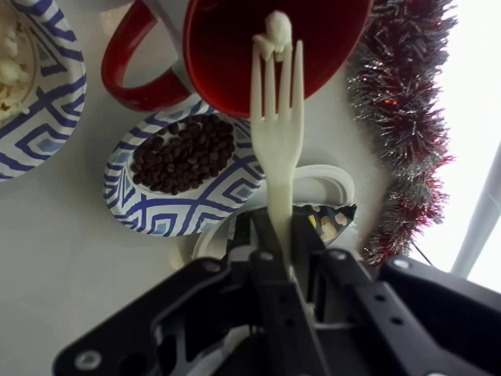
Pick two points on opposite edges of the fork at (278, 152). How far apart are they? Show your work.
Real size ≈ 2.0 cm
Edges: (255, 152), (300, 153)
Apparent size = √((300 − 255)² + (153 − 152)²) = 45 px
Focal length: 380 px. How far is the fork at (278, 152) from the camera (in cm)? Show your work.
Depth = focal length × real size ÷ apparent size = 380 × 2.0 ÷ 45 = 16.9 cm
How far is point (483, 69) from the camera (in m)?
0.376
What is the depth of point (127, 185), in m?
0.319
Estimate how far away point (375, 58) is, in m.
0.328
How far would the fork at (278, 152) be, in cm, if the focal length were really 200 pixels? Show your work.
Depth = focal length × real size ÷ apparent size = 200 × 2.0 ÷ 45 = 8.9 cm
